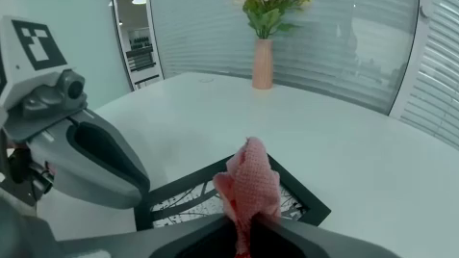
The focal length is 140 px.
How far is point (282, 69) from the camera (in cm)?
39.5
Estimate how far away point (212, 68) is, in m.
0.534
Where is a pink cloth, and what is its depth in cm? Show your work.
Location: (247, 190)
Opposite edges: (224, 206), (279, 192)
Size in the image = √((279 − 224)² + (206 − 192)²) = 57 px
Actual size ≈ 4.2 cm
Depth = focal length × actual size / size in the image = 140 × 4.2 / 57 = 10.3 cm
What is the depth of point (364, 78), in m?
0.272
